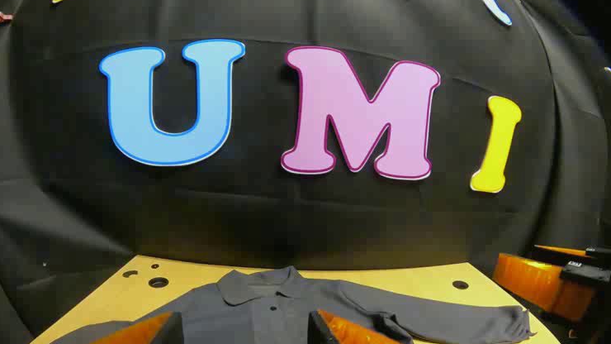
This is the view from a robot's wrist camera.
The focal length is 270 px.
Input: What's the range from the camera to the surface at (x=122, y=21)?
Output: 0.422 metres
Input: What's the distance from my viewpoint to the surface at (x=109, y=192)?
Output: 0.533 metres
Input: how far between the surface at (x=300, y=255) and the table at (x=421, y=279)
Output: 0.346 metres
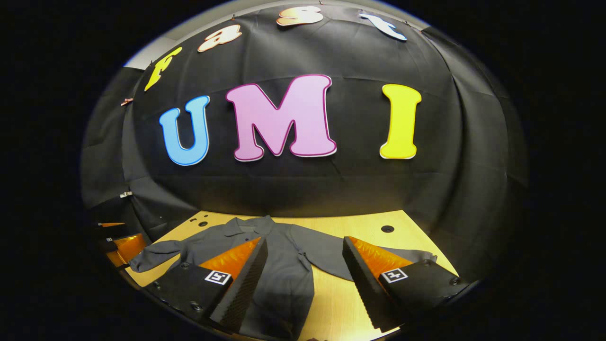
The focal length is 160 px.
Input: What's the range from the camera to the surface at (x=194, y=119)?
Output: 0.443 metres
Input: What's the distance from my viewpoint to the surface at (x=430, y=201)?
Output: 0.514 metres
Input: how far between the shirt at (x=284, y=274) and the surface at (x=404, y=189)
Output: 0.568 metres
